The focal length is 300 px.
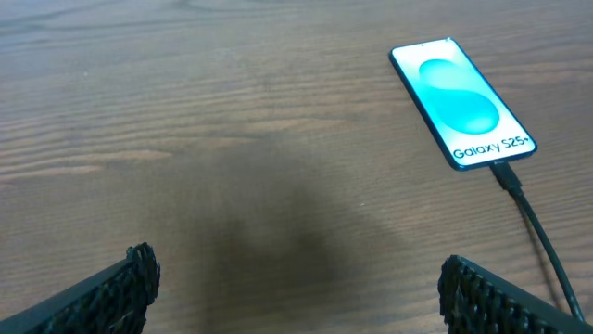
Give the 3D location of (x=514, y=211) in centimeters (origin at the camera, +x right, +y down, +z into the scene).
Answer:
(16.6, 3.4, 22.9)

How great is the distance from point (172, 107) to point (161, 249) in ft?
0.476

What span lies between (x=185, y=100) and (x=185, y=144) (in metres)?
0.057

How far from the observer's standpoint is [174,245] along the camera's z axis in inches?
8.79

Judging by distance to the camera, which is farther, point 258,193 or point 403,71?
point 403,71

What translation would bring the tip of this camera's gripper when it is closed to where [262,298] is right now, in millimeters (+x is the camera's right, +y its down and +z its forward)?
(-23, 54, 106)

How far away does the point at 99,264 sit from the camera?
21.7cm

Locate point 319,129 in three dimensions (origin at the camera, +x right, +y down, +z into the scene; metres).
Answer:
(0.019, -0.035, 0.278)

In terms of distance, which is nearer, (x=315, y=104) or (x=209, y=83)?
(x=315, y=104)

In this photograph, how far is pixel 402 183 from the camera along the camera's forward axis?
0.246 m

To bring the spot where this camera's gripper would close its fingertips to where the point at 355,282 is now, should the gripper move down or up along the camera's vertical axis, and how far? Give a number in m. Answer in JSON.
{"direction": "down", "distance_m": 0.045}

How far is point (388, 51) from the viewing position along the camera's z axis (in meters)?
0.336

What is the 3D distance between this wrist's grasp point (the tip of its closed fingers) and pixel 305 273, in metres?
0.121

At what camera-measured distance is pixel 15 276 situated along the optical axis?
21.4 centimetres

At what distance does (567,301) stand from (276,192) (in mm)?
208

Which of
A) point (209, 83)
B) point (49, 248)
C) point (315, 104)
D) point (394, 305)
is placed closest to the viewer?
point (394, 305)

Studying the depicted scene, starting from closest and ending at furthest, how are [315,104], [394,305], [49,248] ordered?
[394,305] < [49,248] < [315,104]

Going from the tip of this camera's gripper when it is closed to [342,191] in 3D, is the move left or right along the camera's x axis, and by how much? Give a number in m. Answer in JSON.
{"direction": "right", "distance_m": 0.036}

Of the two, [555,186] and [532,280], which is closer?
[532,280]

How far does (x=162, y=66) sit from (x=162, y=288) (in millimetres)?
240

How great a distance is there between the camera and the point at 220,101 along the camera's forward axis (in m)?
0.301

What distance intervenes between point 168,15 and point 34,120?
0.200 m

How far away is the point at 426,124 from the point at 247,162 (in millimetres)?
167

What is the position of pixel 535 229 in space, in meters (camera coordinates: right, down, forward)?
(0.172, 0.045, 0.217)

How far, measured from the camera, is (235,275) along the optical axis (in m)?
0.210

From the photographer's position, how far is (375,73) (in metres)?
0.317

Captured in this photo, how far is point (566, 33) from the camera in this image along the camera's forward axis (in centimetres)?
34.4
